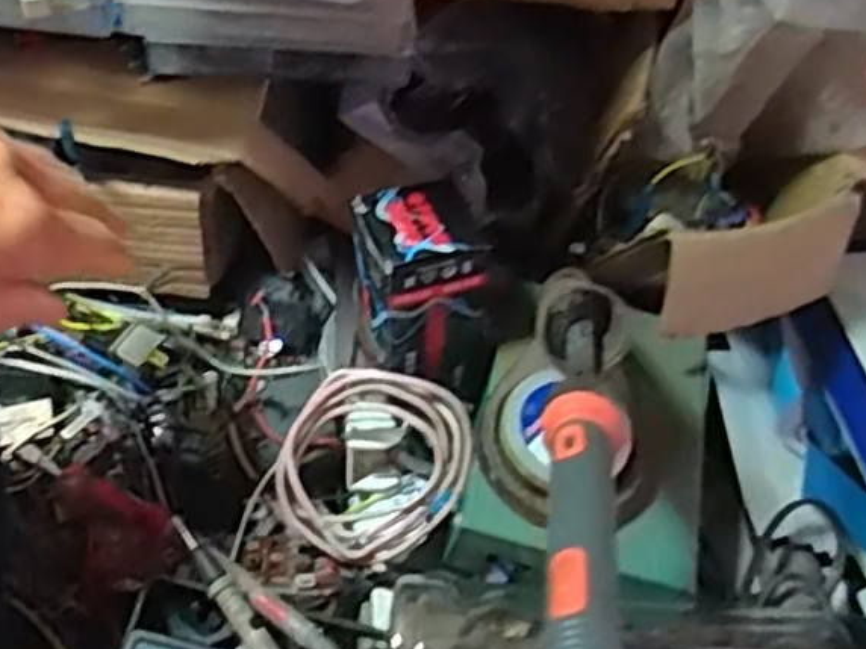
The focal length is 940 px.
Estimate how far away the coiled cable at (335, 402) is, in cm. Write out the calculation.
Edges: (422, 379), (332, 561)
True size ≈ 9.8 cm
Size in pixels = √((422 − 332)² + (561 − 379)²) = 203 px
Depth = focal length × true size / size in pixels = 940 × 9.8 / 203 = 45.4 cm
